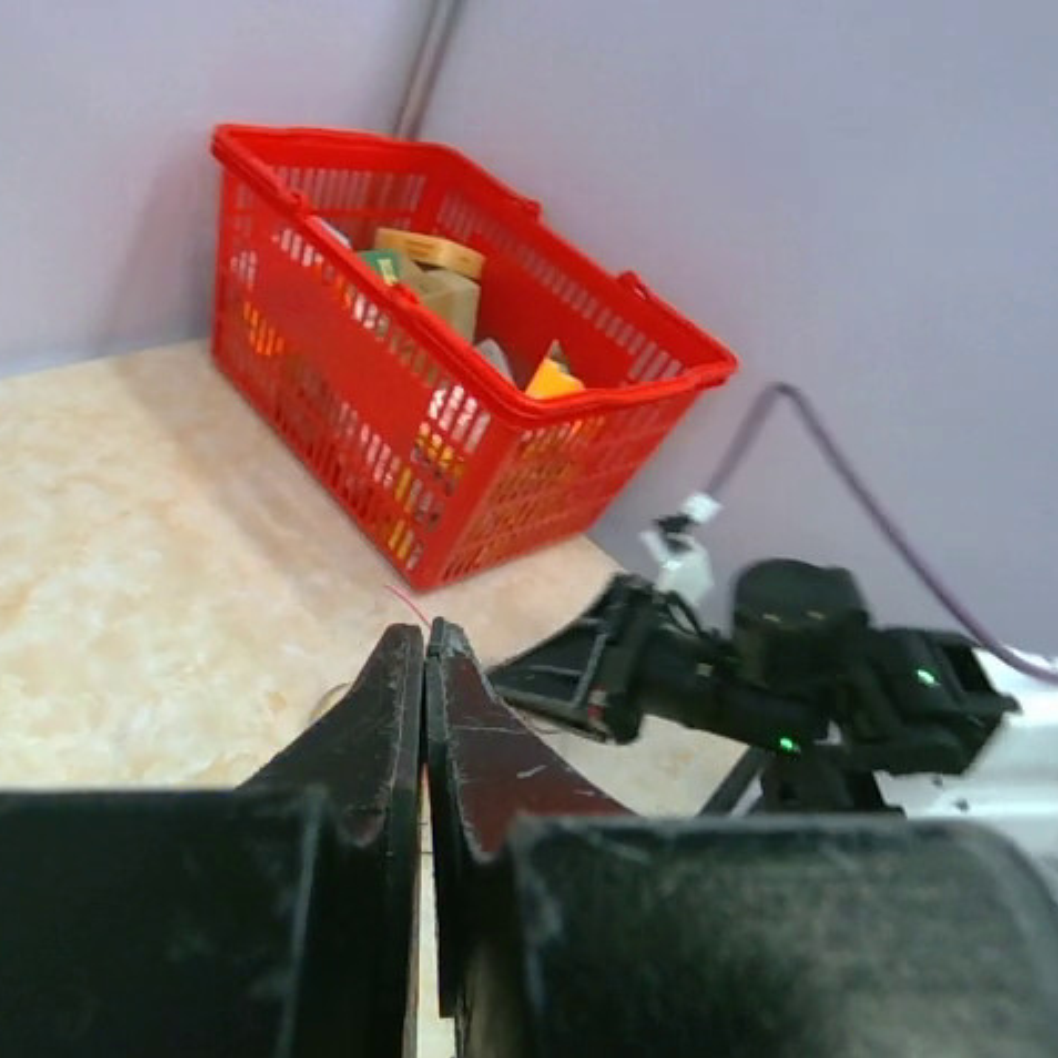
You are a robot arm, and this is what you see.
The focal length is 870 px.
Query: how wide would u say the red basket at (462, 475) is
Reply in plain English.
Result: I'd estimate 0.505m.
